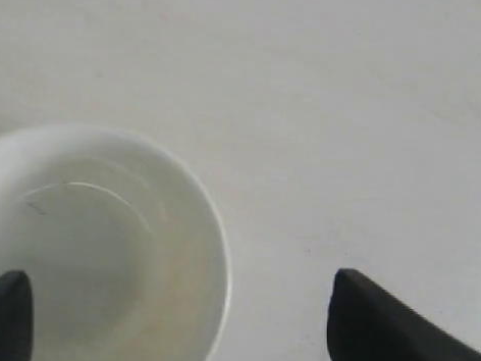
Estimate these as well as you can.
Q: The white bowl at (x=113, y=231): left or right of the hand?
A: left
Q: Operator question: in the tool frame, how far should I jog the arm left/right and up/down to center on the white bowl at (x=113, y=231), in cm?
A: left: 3.4cm; down: 4.2cm
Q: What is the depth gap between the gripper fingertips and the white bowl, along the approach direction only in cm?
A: 11.8cm
